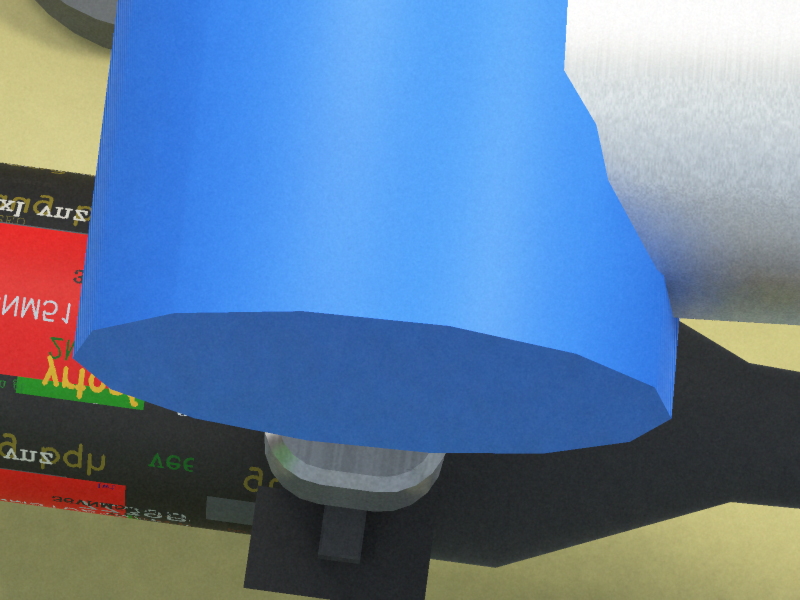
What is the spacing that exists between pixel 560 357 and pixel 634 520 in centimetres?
25.4

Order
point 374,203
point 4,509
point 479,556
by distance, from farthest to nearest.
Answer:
point 4,509 → point 479,556 → point 374,203

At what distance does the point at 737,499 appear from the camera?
0.720 meters

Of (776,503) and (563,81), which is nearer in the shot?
(563,81)

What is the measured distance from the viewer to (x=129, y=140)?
482 millimetres

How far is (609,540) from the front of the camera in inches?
34.00

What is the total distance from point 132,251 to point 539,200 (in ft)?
0.202

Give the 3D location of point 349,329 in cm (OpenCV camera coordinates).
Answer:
(-0.7, 0.4, 46.1)

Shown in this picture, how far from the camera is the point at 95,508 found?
0.713 meters

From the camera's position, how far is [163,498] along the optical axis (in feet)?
2.307

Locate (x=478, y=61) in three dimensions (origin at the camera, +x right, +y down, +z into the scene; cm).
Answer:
(1.1, -3.5, 46.3)

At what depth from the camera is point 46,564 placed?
860mm

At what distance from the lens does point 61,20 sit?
894mm

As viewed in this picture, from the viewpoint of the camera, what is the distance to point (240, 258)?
459mm

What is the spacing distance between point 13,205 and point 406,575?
0.412 ft

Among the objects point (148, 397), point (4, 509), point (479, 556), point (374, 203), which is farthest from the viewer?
point (4, 509)

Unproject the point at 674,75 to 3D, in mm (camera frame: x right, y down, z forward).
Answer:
(40, -33, 466)

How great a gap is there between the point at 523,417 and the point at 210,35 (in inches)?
3.26

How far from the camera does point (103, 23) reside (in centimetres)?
87.5

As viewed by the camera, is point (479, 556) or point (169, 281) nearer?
point (169, 281)

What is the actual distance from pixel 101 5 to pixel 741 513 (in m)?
0.223

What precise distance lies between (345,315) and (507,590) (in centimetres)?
41.6

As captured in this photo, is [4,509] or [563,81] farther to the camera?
[4,509]
